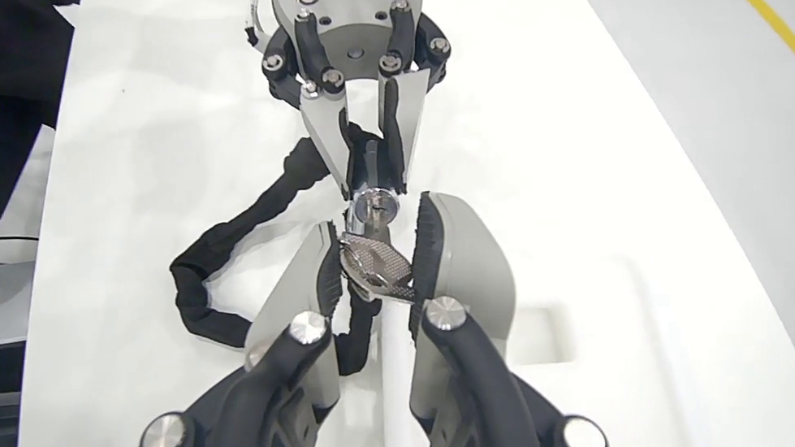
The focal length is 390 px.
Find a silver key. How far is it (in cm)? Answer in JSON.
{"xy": [374, 272], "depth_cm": 13.6}
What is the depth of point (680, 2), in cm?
148.0
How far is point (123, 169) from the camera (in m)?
0.352
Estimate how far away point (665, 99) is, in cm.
125.9
